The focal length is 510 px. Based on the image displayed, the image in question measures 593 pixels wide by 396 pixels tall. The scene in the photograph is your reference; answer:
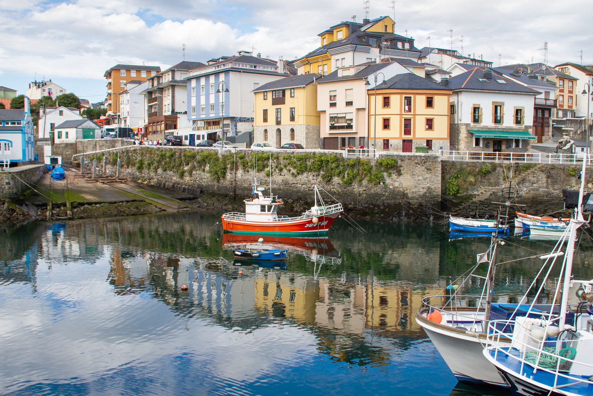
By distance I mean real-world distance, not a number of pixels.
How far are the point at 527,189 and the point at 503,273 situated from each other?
18.3 meters

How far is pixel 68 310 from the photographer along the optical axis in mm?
20797

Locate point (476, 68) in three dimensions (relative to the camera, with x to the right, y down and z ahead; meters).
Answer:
(19.19, -13.73, 54.11)

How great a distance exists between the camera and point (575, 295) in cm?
2108

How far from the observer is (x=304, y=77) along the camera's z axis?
192 ft

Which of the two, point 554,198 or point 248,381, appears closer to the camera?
point 248,381

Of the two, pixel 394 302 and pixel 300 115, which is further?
pixel 300 115

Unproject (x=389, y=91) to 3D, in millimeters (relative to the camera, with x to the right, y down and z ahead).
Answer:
(8947, -10220, 48772)

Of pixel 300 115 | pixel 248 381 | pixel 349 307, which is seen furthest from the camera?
pixel 300 115

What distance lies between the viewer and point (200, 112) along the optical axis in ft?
233

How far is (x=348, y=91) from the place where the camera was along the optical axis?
53098mm

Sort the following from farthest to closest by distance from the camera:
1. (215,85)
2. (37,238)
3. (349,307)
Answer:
(215,85)
(37,238)
(349,307)

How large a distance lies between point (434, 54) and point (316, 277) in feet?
189

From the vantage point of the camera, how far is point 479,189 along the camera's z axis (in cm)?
4378

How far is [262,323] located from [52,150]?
66.1 meters

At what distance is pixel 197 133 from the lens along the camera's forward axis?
215 ft

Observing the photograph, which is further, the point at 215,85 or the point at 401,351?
the point at 215,85

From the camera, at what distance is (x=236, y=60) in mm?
67755

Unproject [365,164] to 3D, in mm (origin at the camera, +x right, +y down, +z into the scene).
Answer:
(6235, -3044, 45555)

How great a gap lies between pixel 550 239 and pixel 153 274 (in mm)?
27961

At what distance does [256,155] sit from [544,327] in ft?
129

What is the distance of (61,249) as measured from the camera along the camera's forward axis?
107 feet

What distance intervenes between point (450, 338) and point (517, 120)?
43.6 m
